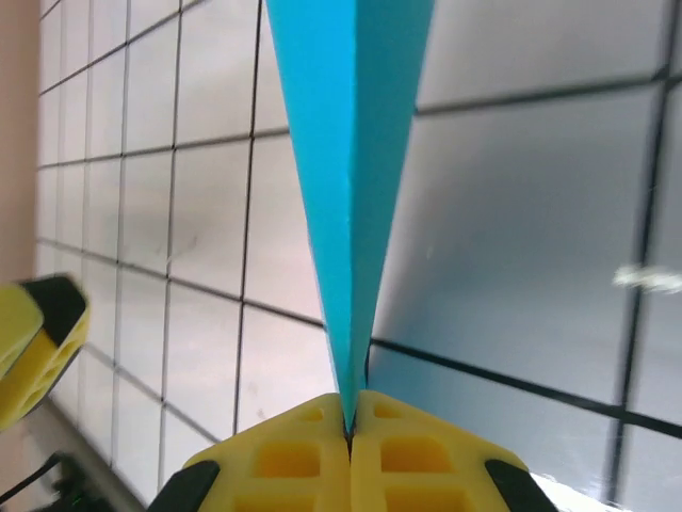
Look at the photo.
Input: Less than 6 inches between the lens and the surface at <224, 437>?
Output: No.
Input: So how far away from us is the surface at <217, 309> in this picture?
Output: 279 millimetres.
